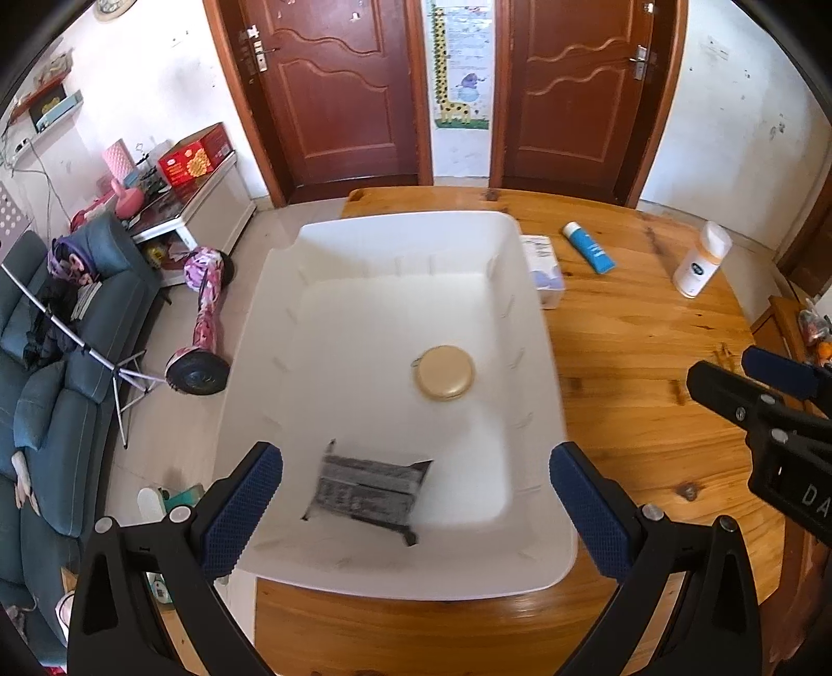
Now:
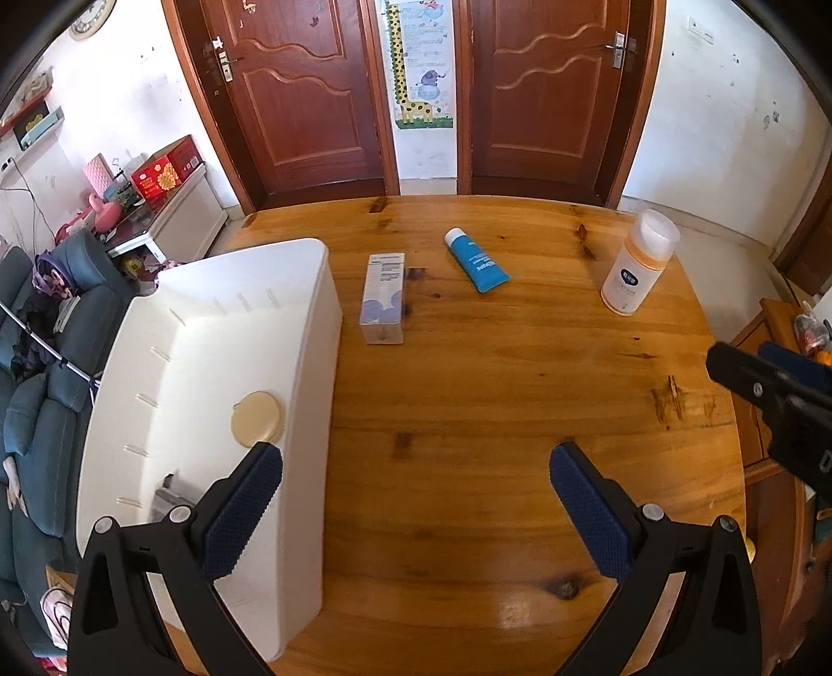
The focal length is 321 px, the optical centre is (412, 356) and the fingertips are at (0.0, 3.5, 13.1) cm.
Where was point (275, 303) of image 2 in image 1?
[431, 270]
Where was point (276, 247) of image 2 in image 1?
[444, 215]
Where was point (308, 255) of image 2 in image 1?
[489, 227]
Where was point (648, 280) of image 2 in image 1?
[709, 272]
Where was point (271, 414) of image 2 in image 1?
[463, 366]
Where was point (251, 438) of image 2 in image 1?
[446, 390]
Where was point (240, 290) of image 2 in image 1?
[397, 254]
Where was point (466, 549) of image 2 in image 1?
[629, 465]
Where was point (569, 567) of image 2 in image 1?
[690, 475]
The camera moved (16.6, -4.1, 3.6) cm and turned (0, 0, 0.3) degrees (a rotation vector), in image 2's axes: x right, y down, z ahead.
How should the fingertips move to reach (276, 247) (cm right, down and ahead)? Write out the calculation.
Match in image 1: (444, 215)
Lens distortion: too large to triangulate
Estimated depth ≈ 25.2 cm
Right of the camera ≈ -11.9 cm
Down from the camera ≈ -9.6 cm
From the fingertips = (right, down, depth) - fingertips = (-11.9, -9.6, 25.2) - (0.0, 3.5, 13.1) = (-11.9, -13.1, 12.1) cm
Between the fingers? no
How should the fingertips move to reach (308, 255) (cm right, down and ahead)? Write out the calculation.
Match in image 1: (489, 227)
Lens distortion: too large to triangulate
Estimated depth ≈ 25.8 cm
Right of the camera ≈ -9.0 cm
Down from the camera ≈ -8.8 cm
From the fingertips = (right, down, depth) - fingertips = (-9.0, -8.8, 25.8) - (0.0, 3.5, 13.1) = (-9.0, -12.3, 12.7) cm
Between the fingers? no
